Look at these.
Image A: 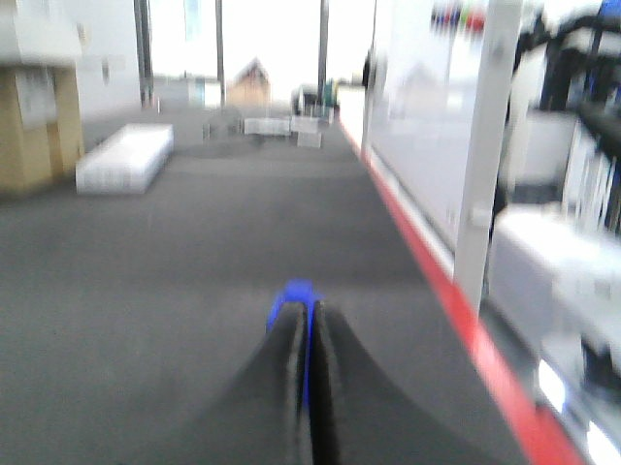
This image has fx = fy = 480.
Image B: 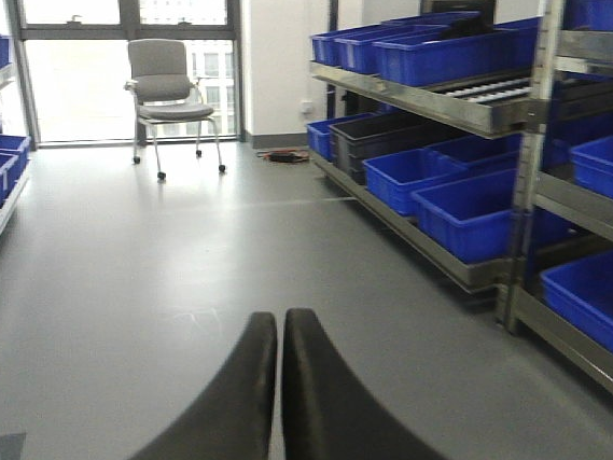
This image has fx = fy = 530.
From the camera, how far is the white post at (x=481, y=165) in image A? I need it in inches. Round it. 24
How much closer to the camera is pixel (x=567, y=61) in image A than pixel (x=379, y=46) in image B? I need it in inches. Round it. 45
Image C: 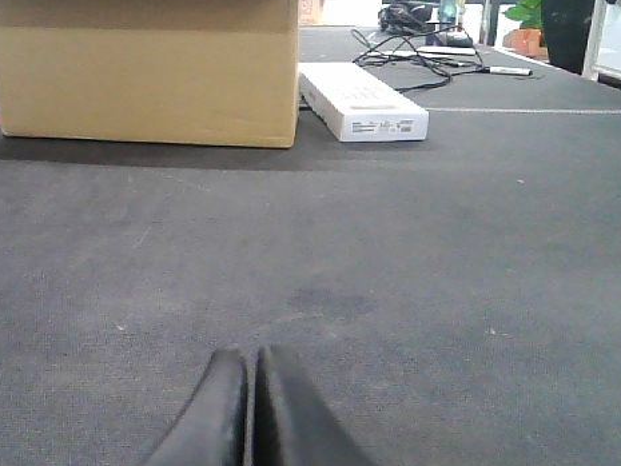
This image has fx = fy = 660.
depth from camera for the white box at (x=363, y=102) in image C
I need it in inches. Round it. 44
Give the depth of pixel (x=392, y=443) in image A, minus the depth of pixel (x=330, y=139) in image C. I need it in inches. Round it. -39
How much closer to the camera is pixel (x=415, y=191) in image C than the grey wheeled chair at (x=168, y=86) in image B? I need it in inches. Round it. 120
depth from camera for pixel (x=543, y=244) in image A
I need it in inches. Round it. 71
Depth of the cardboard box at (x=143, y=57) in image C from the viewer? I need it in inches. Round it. 37
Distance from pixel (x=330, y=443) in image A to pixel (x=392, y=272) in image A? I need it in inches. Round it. 24
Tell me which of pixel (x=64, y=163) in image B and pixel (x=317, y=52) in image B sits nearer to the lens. pixel (x=317, y=52) in image B
